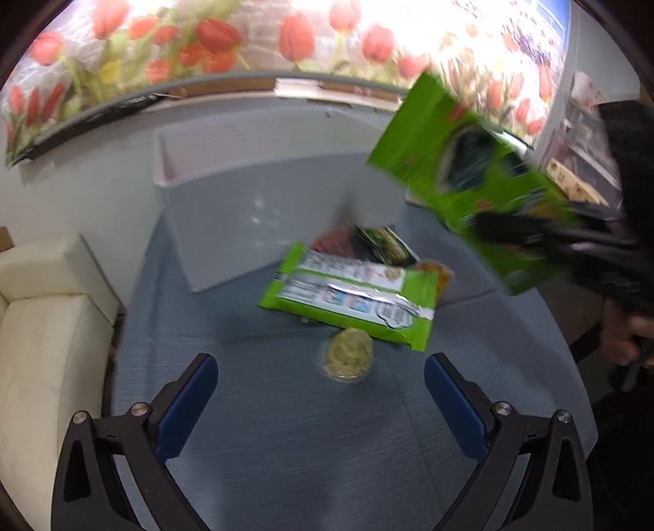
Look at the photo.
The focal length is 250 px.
Question: distance the small dark green packet at pixel column 386, row 245 and the orange packet at pixel column 440, row 272
I need it in inches. Number only.
Answer: 2.9

Question: closer one? the small dark green packet at pixel column 386, row 245 / the surface at column 429, row 480
Answer: surface at column 429, row 480

Question: Determine the distance from the red packet at pixel column 333, row 241 to the small round wrapped snack at pixel column 348, row 360. I need it in inches. Number only.
Answer: 5.2

Question: How far off is the blue table at pixel column 286, row 441 from whoever took this picture, in inches? Number only.
Answer: 6.2

